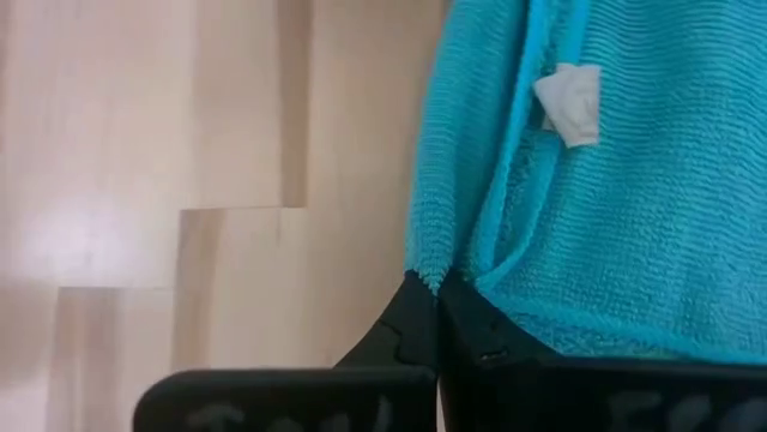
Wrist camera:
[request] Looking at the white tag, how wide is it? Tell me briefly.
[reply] About 15 millimeters.
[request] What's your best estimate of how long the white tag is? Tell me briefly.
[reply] It measures roughly 22 millimeters.
